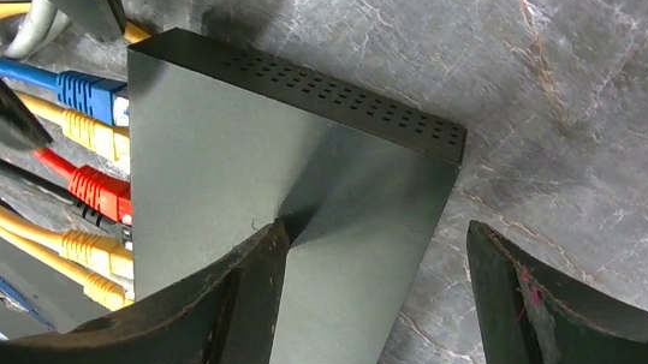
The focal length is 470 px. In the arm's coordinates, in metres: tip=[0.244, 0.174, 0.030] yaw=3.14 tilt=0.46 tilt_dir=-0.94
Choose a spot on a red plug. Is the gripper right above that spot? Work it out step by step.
Red plug: pixel (102, 191)
Where the gripper would land: (376, 233)
Offset right in the picture ≈ -0.107 m
Offset up in the picture ≈ -0.002 m
Picture right, in the arm's axes = (cos(yaw), sin(yaw)) = (cos(3.14), sin(3.14)) = (-1.000, 0.002)
Picture up, in the arm's axes = (-sin(yaw), cos(yaw)) = (-0.002, -1.000)
Move = offset right × picture right + offset up × picture up = -0.107 × (-1.000, 0.002) + (-0.002) × (-0.002, -1.000) = (0.107, 0.002) m
Target = tip + move = (0.244, 0.174) + (0.107, 0.002) = (0.351, 0.176) m
Distance to move = √(0.107² + 0.002²) = 0.107 m
Lined up (within 0.02 m)? 0.107 ≥ 0.02, so no
